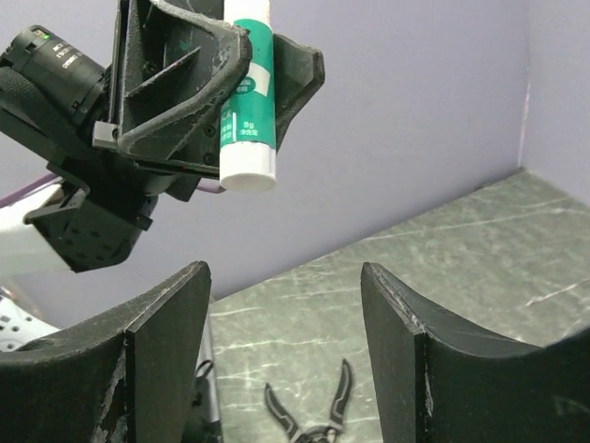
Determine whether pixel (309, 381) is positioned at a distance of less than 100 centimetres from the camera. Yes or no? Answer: Yes
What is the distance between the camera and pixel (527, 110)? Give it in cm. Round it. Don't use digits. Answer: Seventy-eight centimetres
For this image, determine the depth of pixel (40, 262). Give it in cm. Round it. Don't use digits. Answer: Thirty-two centimetres
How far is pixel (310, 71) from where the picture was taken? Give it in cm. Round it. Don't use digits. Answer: Fourteen centimetres
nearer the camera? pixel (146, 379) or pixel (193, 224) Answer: Pixel (146, 379)
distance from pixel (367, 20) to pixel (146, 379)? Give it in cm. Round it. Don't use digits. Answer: Sixty-six centimetres
